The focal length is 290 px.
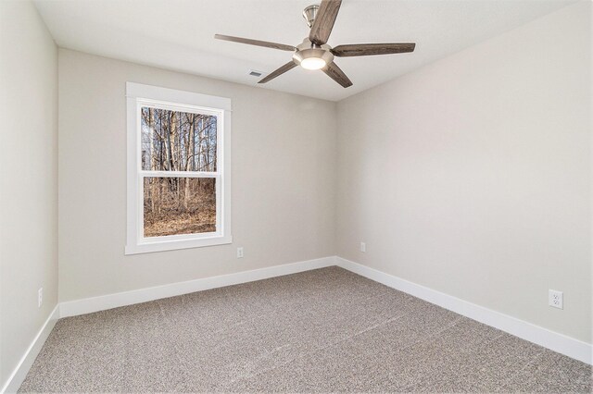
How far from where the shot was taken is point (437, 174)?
9.94 feet

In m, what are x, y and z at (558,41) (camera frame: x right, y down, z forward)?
(1.92, -1.15, 2.15)

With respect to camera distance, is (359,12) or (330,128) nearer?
(359,12)

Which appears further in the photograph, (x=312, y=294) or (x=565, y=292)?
(x=312, y=294)

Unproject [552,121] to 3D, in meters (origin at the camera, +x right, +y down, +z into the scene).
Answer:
(1.91, -0.56, 2.19)

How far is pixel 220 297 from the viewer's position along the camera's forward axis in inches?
127

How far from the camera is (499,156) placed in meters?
2.51

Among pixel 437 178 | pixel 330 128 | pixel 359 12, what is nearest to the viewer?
pixel 359 12

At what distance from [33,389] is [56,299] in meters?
1.14

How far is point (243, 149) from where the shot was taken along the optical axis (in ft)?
12.2

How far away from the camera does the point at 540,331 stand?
226cm

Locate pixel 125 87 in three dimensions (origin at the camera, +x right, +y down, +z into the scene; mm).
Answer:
(-1744, -1120, 2984)

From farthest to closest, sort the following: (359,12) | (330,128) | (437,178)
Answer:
(330,128) → (437,178) → (359,12)

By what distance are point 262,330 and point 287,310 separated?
1.50 ft

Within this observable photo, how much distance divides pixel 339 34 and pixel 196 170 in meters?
2.15

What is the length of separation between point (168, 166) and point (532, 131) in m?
3.47

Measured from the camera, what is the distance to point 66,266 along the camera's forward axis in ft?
9.05

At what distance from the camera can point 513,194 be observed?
242 cm

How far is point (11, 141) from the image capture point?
1.70 m

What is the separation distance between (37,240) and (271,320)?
1.92 m

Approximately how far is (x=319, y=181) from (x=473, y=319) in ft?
8.22

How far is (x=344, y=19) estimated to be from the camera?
7.36ft

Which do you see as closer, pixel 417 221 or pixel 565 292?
pixel 565 292
